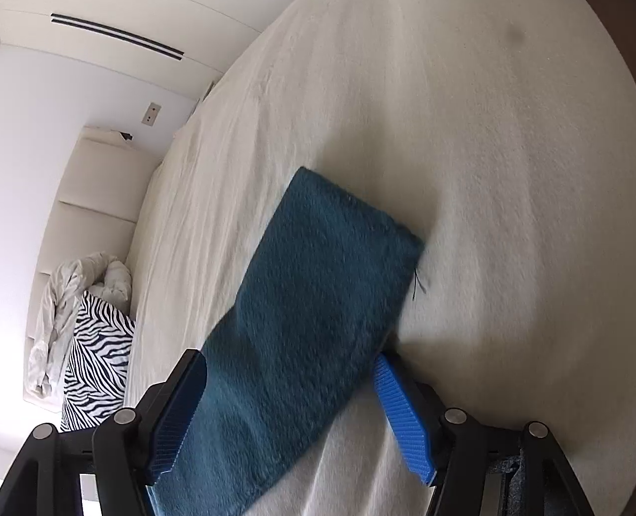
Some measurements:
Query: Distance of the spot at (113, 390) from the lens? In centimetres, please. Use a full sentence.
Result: From the lens, the spot at (113, 390) is about 78 centimetres away.
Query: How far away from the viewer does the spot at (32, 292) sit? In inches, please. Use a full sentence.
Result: Looking through the camera, the spot at (32, 292) is about 54 inches away.
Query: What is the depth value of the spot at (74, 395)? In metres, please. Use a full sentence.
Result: Along the camera's viewing axis, the spot at (74, 395) is 0.76 metres out.
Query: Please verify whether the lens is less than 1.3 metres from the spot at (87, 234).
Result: no
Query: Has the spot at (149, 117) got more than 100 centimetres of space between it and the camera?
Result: yes
